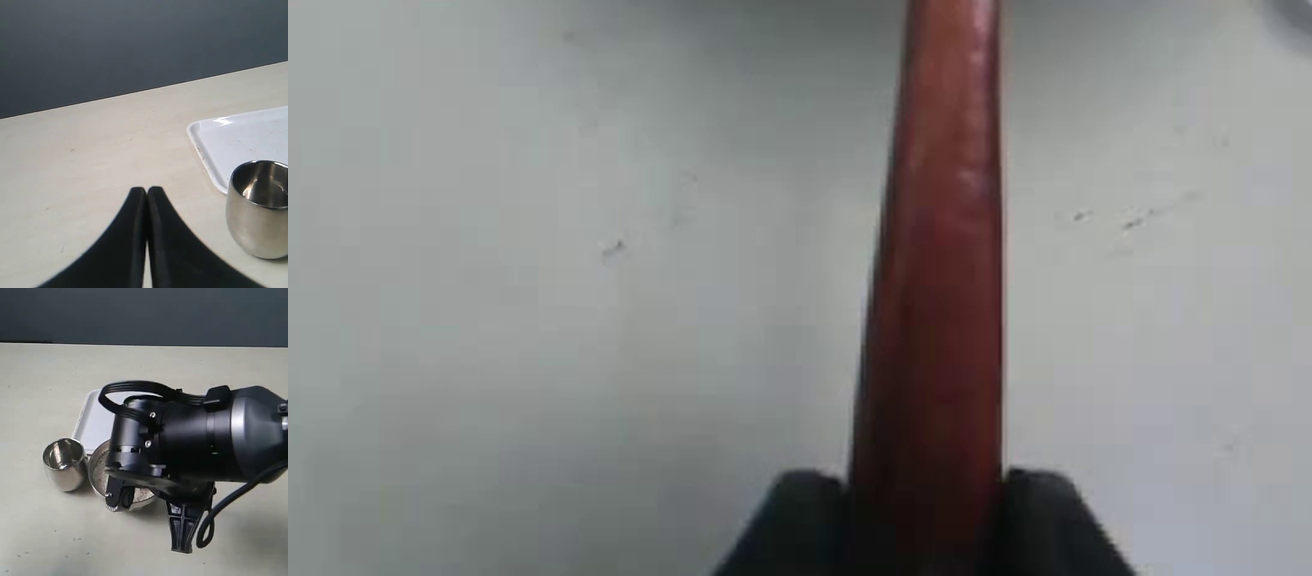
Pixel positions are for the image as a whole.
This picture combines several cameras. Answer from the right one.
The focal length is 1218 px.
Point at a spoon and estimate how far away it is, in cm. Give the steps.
Pixel: (941, 212)
Opposite edges: (879, 229), (1002, 237)
Span in the image = sqrt((1002 - 879)**2 + (237 - 229)**2) = 123 px
Actual span ~ 1.1 cm
Depth = focal length * actual span / span in the image = 1218 * 1.1 / 123 = 10.9 cm
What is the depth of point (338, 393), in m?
0.191
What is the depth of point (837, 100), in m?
0.198
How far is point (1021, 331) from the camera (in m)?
0.251
